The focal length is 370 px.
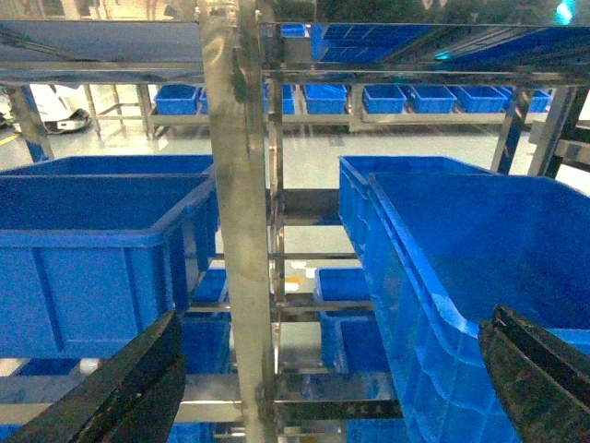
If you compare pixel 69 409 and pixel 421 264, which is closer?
pixel 69 409

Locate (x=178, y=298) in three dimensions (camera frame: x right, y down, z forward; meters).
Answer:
(-0.167, 0.089, 0.497)

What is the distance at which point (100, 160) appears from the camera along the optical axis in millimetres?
1065

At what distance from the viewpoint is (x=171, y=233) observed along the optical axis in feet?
1.45

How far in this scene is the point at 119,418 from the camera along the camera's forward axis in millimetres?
71

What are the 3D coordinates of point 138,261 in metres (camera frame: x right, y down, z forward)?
(-0.186, 0.034, 0.418)

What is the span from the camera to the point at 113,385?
0.229ft

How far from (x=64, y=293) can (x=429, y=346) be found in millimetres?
402

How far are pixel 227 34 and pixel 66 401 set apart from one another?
22.2 centimetres

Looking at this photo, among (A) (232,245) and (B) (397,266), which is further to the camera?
(B) (397,266)

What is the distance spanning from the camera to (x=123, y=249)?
40.4cm

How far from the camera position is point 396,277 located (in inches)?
17.36

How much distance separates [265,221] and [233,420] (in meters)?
0.27

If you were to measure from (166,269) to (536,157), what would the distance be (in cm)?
100.1

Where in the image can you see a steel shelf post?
[234, 184]

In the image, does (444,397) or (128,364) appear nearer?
(128,364)

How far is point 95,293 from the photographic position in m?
0.43

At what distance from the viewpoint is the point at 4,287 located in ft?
1.40
